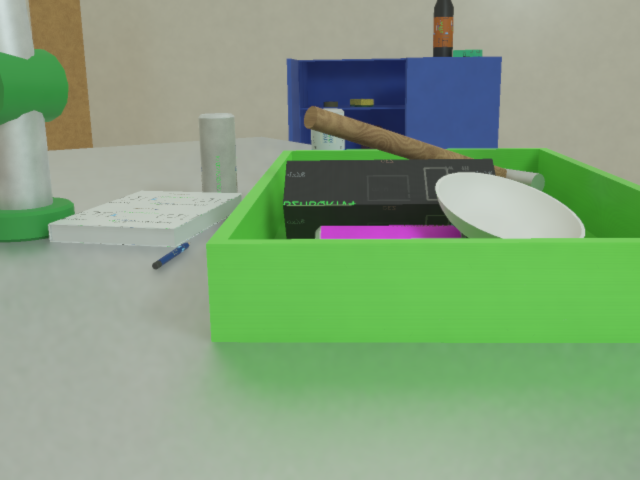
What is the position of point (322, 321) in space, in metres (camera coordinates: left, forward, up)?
(-0.002, 0.511, -0.060)

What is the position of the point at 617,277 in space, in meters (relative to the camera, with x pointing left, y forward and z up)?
(-0.210, 0.494, -0.026)

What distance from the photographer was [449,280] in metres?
0.500

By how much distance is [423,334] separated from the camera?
510 mm

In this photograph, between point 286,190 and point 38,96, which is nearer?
point 286,190

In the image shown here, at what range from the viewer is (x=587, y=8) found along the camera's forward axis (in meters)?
3.952

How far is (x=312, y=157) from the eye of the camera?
107.1 centimetres

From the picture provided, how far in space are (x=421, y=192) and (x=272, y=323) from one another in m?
0.268

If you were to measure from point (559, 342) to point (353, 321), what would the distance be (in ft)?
0.492

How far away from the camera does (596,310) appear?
0.501m

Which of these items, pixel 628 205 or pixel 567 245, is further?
pixel 628 205

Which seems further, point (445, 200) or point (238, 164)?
point (238, 164)

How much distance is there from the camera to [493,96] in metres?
2.600

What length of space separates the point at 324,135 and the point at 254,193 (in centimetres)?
41.5

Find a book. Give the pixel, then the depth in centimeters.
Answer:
(146,219), 84.8 centimeters

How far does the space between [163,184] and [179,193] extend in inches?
9.51

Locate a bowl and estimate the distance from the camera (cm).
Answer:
(503, 208), 67.1 cm

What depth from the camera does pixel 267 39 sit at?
13.925ft

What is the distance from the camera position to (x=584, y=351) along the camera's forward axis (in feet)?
1.613
